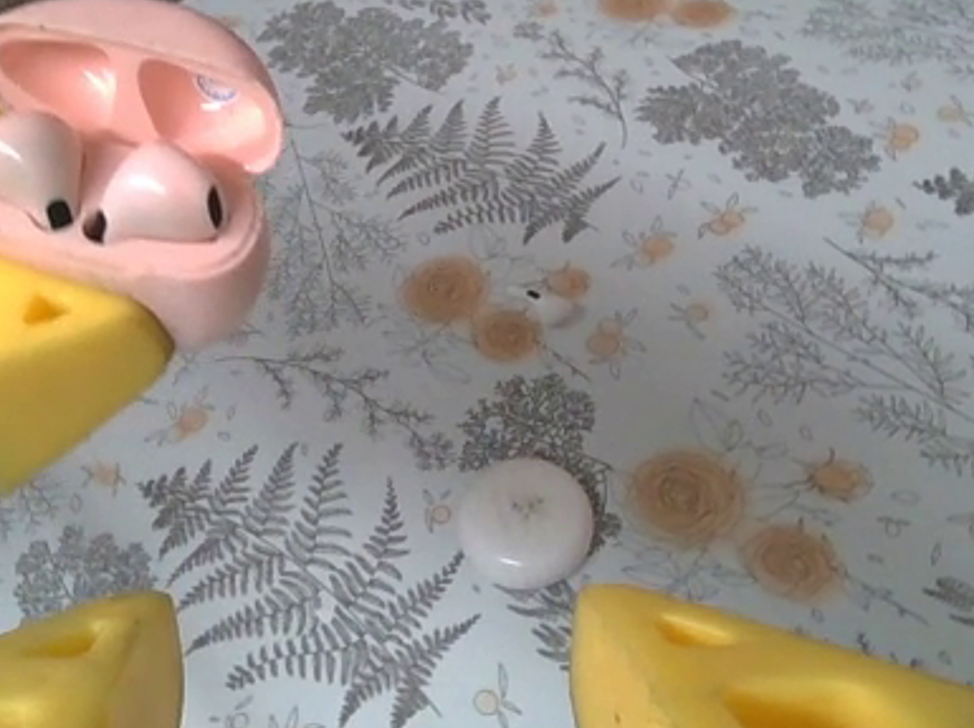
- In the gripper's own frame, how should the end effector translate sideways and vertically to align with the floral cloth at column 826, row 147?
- Right by 22.3 centimeters, down by 7.9 centimeters.
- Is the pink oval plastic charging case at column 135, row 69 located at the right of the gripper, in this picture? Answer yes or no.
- No.
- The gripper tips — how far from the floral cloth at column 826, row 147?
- 44.6 centimeters.
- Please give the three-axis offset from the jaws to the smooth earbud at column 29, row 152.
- Left by 4.6 centimeters, up by 2.8 centimeters, forward by 5.9 centimeters.
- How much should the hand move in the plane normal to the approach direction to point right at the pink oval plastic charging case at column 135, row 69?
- Left by 3.3 centimeters, up by 3.7 centimeters.
